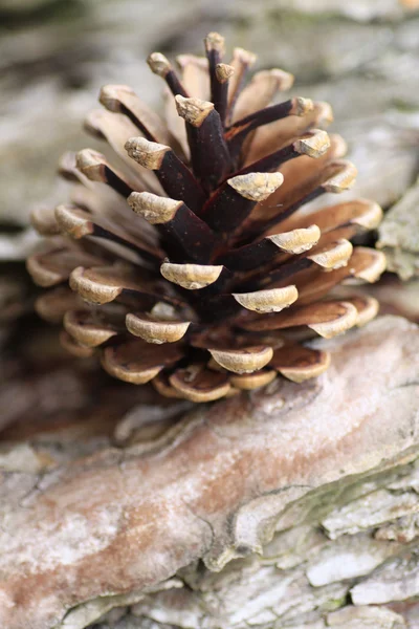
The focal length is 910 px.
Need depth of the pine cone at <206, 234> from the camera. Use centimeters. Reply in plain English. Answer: Looking through the camera, the pine cone at <206, 234> is about 12.9 centimeters away.
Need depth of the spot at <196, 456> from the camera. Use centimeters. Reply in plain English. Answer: Looking through the camera, the spot at <196, 456> is about 13.4 centimeters away.
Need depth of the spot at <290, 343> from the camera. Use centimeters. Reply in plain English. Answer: Looking through the camera, the spot at <290, 343> is about 13.9 centimeters away.
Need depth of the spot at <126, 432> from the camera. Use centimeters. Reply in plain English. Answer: Looking through the camera, the spot at <126, 432> is about 14.6 centimeters away.
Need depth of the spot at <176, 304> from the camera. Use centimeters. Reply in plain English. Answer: Looking through the camera, the spot at <176, 304> is about 13.7 centimeters away.
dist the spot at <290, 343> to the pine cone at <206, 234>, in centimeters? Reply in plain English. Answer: The estimated distance from the pine cone at <206, 234> to the spot at <290, 343> is 2.2 centimeters.
